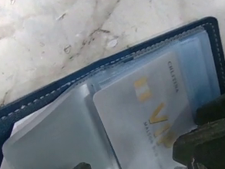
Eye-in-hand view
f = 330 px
camera proximity point (18, 159) vs the whitish card @ (139, 132) ... point (18, 159)
range to point (168, 93) (millimetres) ... 180
sensor-to-point (122, 3) distance (millimetres) ... 173
point (189, 152) distance to camera (millimetres) ... 161
point (88, 26) distance from lens (millimetres) ... 168
point (45, 122) observed depth (millimetres) ... 155
point (124, 46) depth value (millimetres) ... 176
